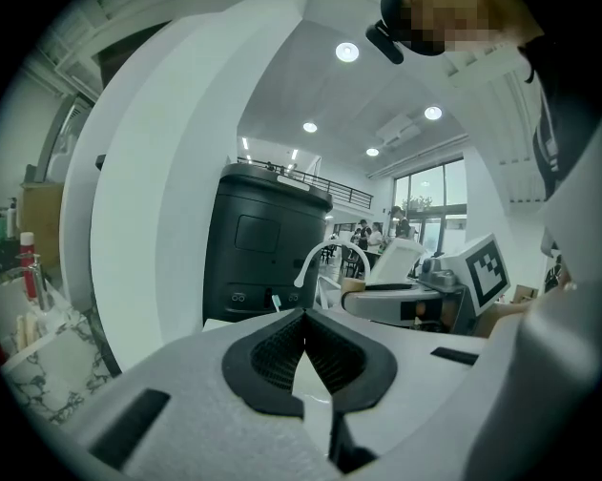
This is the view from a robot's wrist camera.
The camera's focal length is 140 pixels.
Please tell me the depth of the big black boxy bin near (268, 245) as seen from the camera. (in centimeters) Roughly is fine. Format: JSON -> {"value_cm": 54}
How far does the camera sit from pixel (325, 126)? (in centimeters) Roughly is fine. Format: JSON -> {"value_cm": 417}
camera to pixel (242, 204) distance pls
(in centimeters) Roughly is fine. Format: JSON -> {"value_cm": 49}
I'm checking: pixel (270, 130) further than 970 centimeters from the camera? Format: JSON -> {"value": false}
